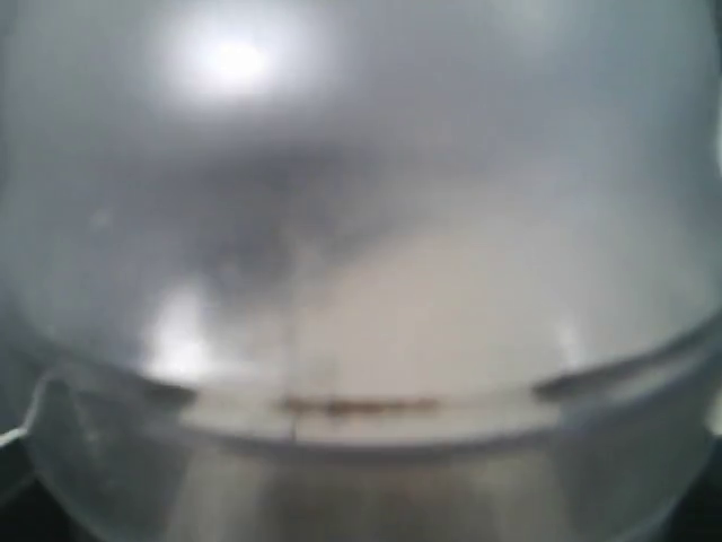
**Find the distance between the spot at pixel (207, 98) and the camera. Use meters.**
0.258 meters

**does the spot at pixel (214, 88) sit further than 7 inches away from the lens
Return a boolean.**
true

